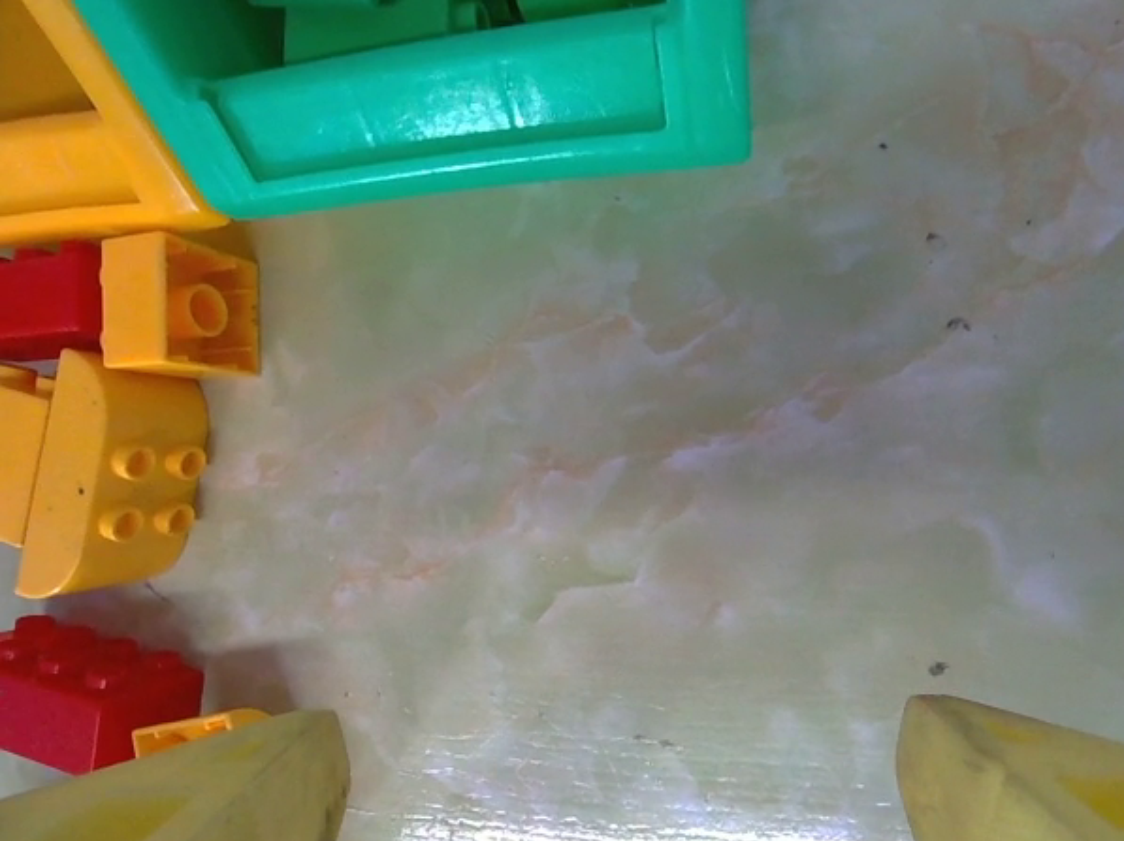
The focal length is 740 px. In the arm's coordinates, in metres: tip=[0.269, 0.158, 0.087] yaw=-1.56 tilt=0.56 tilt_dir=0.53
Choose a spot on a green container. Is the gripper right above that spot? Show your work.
Green container: at (637, 89)
Spot straight below the gripper: (721, 628)
Offset right in the picture: about -0.005 m
Offset up in the picture: about 0.105 m
Picture right, in the arm's axes = (cos(yaw), sin(yaw)) = (cos(-1.56), sin(-1.56)) = (0.011, -1.000)
Picture up, in the arm's axes = (-sin(yaw), cos(yaw)) = (1.000, 0.011)
Move = offset right * picture right + offset up * picture up = -0.005 * (0.011, -1.000) + 0.105 * (1.000, 0.011) = (0.105, 0.006) m
Target = tip + move = (0.269, 0.158) + (0.105, 0.006) = (0.374, 0.164) m
Length of the move = sqrt(0.105^2 + 0.006^2) = 0.105 m
Lined up (within 0.02 m)? 0.105 >= 0.02, so no
